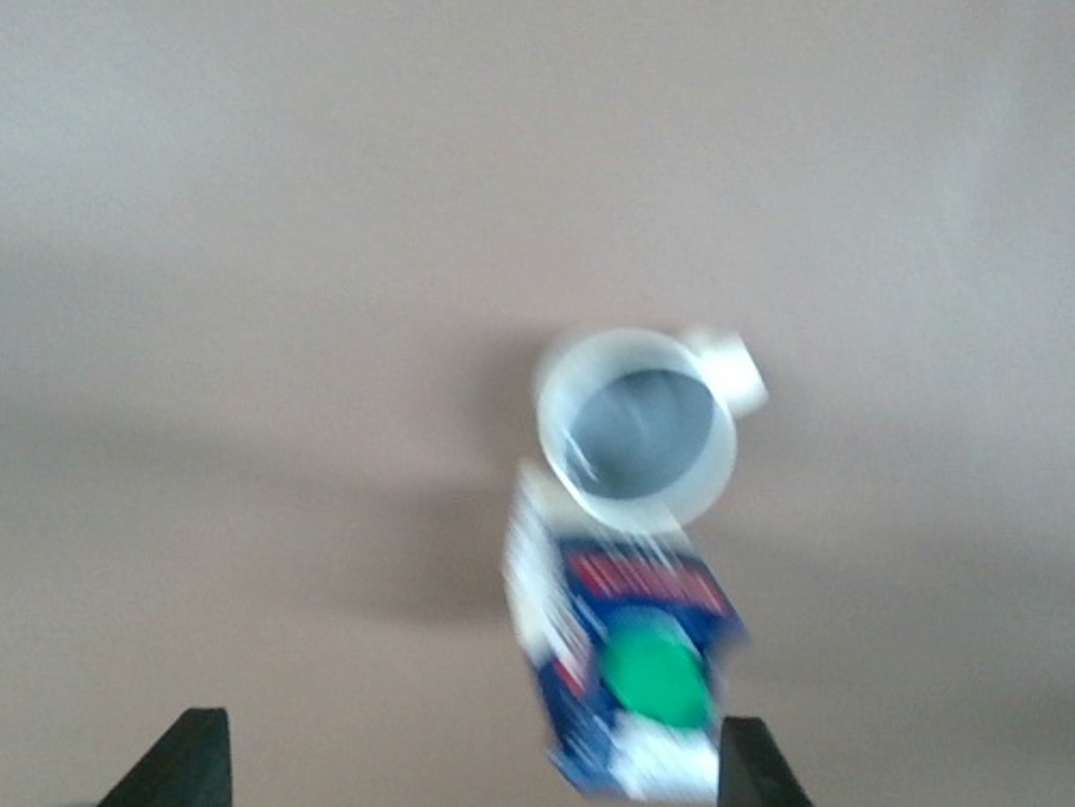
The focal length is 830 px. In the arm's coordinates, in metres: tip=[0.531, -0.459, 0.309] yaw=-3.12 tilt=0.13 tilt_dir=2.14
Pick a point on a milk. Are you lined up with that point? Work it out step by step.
Milk: pixel (629, 668)
Spot straight below the gripper: (473, 451)
Offset right in the image: about 0.054 m
Offset up in the image: about -0.042 m
Image right, in the arm's axes = (cos(yaw), sin(yaw)) = (cos(-3.12), sin(-3.12)) = (-1.000, -0.022)
Image up, in the arm's axes = (-sin(yaw), cos(yaw)) = (0.022, -1.000)
Move = offset right * image right + offset up * image up = 0.054 * (-1.000, -0.022) + (-0.042) * (0.022, -1.000) = (-0.055, 0.041) m
Target = tip + move = (0.531, -0.459) + (-0.055, 0.041) = (0.476, -0.418) m
Distance to move = sqrt((-0.055)^2 + 0.041^2) = 0.069 m
Lined up (within 0.02 m)? 0.069 >= 0.02, so no
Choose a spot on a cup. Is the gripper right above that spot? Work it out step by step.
Cup: pixel (638, 430)
Spot straight below the gripper: (473, 451)
Offset right in the image: about 0.092 m
Offset up in the image: about 0.011 m
Image right, in the arm's axes = (cos(yaw), sin(yaw)) = (cos(-3.12), sin(-3.12)) = (-1.000, -0.022)
Image up, in the arm's axes = (-sin(yaw), cos(yaw)) = (0.022, -1.000)
Move = offset right * image right + offset up * image up = 0.092 * (-1.000, -0.022) + 0.011 * (0.022, -1.000) = (-0.092, -0.013) m
Target = tip + move = (0.531, -0.459) + (-0.092, -0.013) = (0.439, -0.472) m
Distance to move = sqrt((-0.092)^2 + (-0.013)^2) = 0.093 m
Lined up (within 0.02 m)? 0.093 >= 0.02, so no
